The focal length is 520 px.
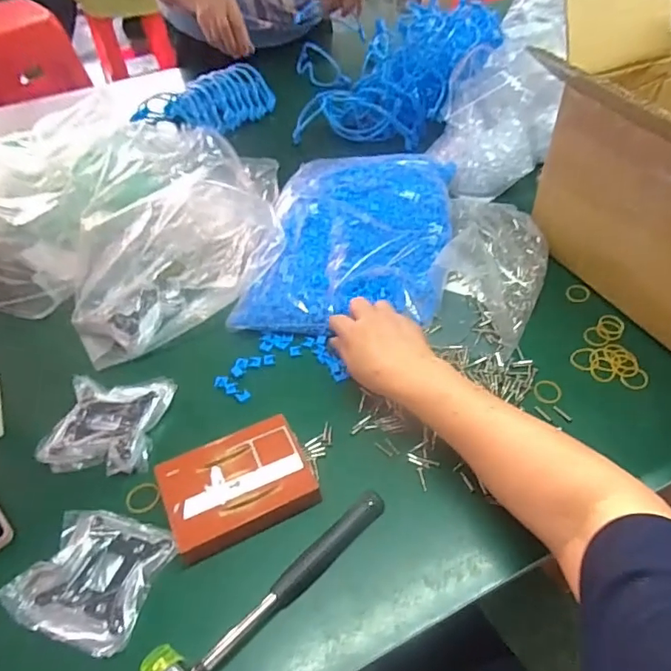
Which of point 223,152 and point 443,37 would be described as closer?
point 223,152

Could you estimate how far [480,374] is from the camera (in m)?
0.606

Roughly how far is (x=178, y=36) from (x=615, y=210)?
1.045 meters

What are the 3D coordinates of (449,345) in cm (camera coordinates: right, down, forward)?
(14.5, 1.4, 64.2)

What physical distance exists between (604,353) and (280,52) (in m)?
0.984

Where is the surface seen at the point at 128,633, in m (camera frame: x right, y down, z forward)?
(-0.177, 0.258, 0.438)

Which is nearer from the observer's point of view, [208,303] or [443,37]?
[208,303]

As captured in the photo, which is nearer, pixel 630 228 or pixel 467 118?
pixel 630 228

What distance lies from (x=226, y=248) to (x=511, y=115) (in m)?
0.495

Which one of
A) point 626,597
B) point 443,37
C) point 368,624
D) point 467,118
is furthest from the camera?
point 443,37

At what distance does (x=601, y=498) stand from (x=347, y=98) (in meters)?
0.853

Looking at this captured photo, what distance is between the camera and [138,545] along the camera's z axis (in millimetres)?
490

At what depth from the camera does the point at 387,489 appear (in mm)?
517

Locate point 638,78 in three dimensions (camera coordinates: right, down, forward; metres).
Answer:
(0.399, -0.333, 0.686)

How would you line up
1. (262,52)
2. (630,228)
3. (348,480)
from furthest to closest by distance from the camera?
(262,52)
(630,228)
(348,480)

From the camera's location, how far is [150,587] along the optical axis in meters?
0.466

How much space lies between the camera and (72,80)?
2384 mm

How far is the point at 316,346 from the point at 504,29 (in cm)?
66.5

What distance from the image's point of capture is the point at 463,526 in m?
0.478

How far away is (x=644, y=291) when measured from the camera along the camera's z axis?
62.7cm

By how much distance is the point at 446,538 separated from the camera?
0.474m

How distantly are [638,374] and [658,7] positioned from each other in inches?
17.60

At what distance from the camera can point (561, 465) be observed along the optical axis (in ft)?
1.287
